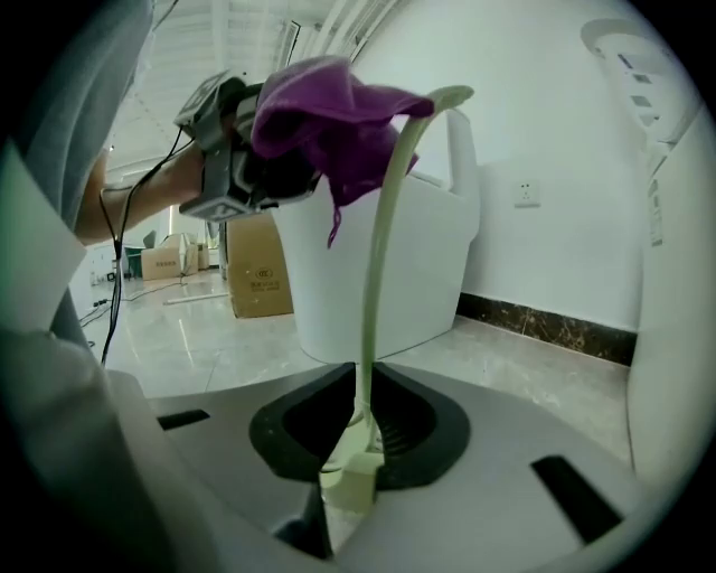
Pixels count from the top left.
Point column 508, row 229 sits 17.4 inches from the camera.
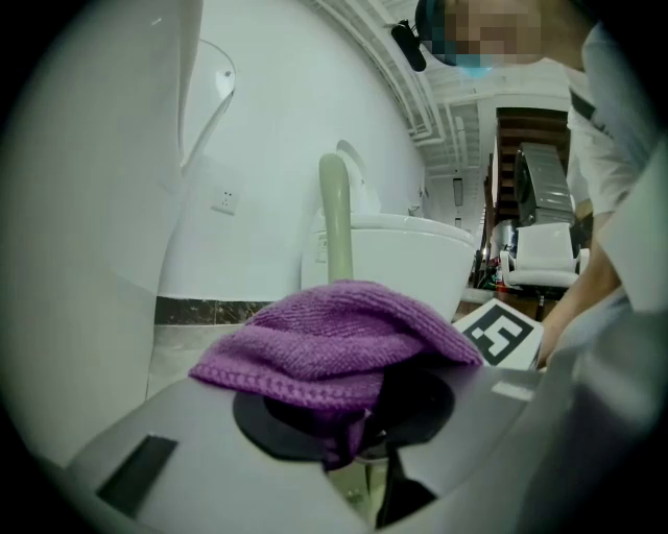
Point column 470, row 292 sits 44.5 inches from the camera.
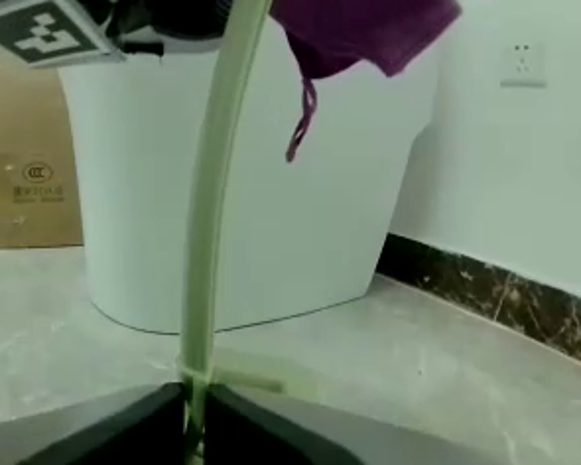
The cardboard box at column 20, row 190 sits 18.3 inches from the camera.
